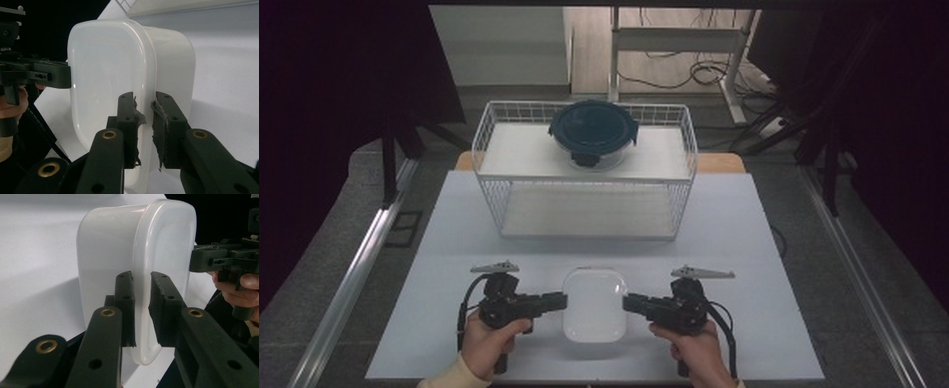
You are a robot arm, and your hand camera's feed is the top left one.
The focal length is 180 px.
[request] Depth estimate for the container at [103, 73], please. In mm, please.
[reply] 144 mm.
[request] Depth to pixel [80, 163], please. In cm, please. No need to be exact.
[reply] 6 cm.
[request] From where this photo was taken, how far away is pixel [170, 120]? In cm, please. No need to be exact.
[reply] 7 cm.
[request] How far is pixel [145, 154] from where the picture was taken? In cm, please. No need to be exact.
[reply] 10 cm.
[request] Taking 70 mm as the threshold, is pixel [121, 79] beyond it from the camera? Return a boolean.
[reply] True
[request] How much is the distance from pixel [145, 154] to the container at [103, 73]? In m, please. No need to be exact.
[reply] 0.07 m.
